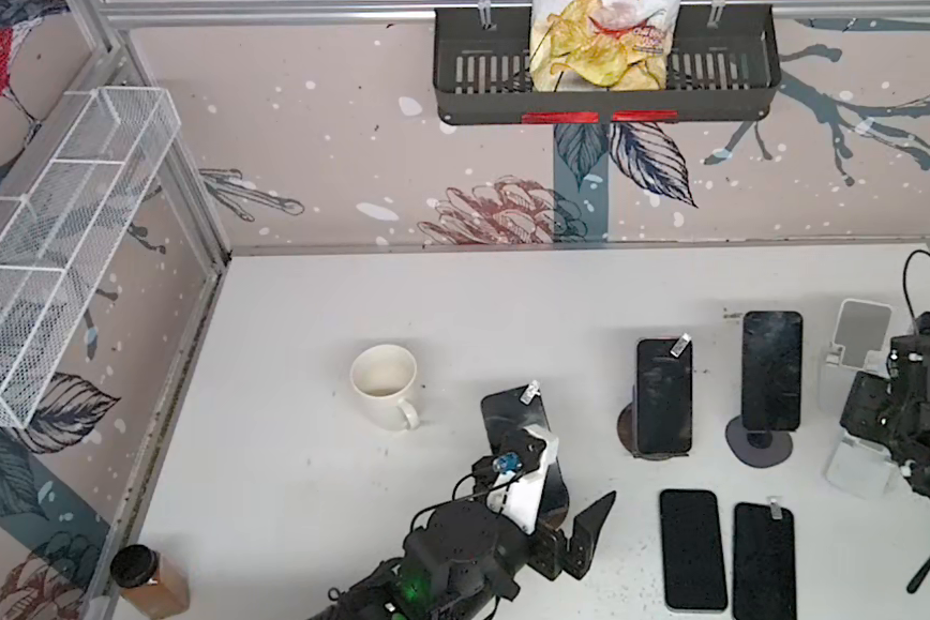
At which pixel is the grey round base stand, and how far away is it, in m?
(762, 448), 1.004 m
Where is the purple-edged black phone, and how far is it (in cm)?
(663, 382), 95.7 cm
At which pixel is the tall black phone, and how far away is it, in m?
(771, 383), 0.943 m
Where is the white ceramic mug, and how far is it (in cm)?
(384, 375), 100.2 cm
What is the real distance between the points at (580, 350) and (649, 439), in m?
0.20
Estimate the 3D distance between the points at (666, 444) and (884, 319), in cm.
32.9
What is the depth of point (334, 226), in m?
1.25
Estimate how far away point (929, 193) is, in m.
1.21
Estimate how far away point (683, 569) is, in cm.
89.3
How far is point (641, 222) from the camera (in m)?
1.25
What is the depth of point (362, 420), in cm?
101.7
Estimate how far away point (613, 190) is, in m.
1.21
